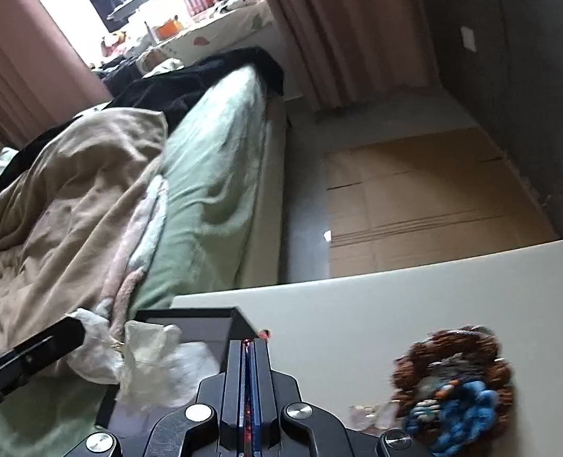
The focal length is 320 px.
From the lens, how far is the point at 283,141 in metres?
1.221

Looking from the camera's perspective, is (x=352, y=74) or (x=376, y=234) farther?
(x=352, y=74)

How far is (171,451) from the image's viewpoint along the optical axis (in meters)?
0.055

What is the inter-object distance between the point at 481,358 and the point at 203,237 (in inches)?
16.00

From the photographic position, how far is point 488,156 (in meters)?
0.955

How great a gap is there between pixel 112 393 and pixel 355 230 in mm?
831

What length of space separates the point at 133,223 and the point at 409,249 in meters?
0.686

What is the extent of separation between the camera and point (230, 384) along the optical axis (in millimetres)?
88

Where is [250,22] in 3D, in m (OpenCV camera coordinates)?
(-0.115, -1.008, 1.306)

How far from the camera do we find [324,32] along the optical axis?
1.215 meters

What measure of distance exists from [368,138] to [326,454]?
1333mm

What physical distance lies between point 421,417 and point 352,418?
5.7cm

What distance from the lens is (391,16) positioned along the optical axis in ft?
3.686

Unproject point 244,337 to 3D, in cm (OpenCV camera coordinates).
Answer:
(-2.7, 8.1, 22.8)

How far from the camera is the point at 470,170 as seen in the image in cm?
93.8

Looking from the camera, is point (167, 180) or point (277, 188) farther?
point (277, 188)

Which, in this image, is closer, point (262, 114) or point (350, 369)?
point (350, 369)

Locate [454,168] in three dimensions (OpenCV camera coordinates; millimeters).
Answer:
(599, -221, 971)

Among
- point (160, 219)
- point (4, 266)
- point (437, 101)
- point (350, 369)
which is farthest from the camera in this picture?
point (437, 101)

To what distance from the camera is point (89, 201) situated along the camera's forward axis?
46.8cm

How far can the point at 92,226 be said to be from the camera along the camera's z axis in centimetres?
43.2

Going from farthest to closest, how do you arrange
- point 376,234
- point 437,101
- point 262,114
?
point 437,101 > point 262,114 > point 376,234

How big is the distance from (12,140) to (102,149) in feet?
6.397
